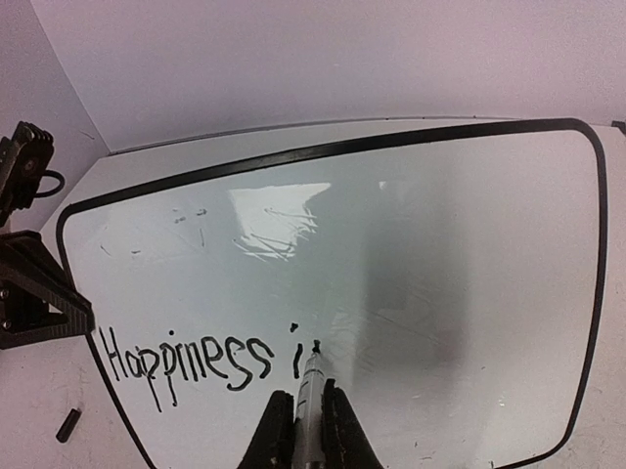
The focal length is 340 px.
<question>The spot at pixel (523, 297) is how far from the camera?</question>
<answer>The depth is 5.4 in.</answer>
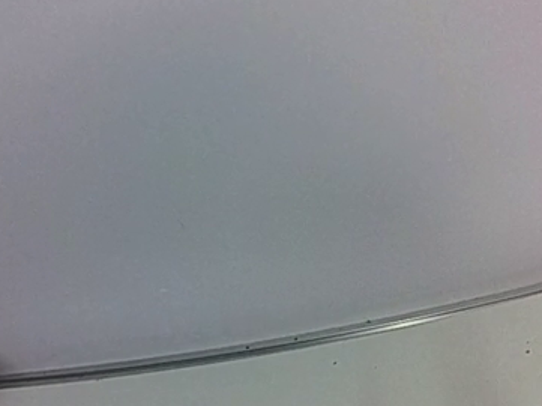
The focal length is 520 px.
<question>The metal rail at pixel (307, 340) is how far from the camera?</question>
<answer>The depth is 23.6 in.</answer>
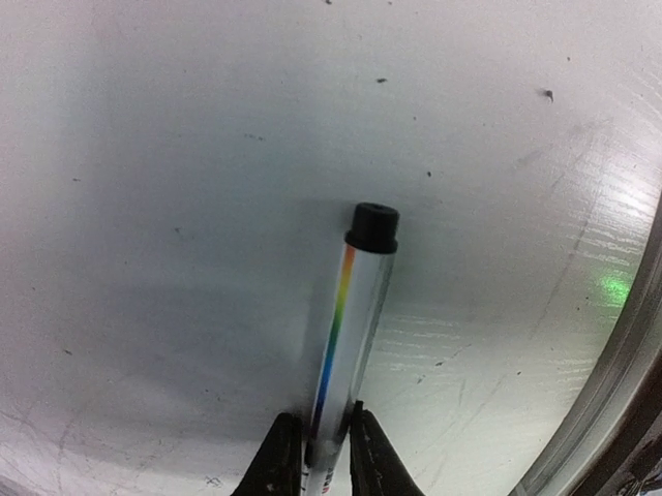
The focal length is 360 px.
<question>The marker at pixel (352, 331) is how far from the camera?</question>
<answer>The depth is 3.0 in.</answer>
